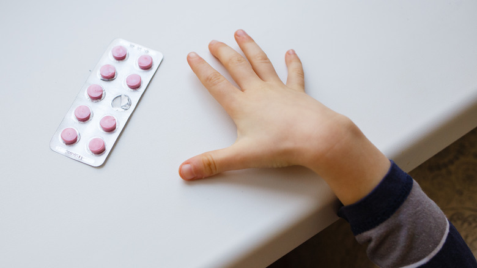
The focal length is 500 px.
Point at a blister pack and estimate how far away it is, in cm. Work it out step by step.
Pixel: (106, 102)
Opposite edges: (70, 157), (141, 46)
Apparent size = sqrt((141 - 70)^2 + (157 - 46)^2) = 132 px
True size: about 9.2 cm
Distance = focal length * true size / apparent size = 500 * 9.2 / 132 = 34.8 cm
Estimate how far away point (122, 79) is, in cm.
35.8
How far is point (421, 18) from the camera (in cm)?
39.1
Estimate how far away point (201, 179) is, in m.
0.328
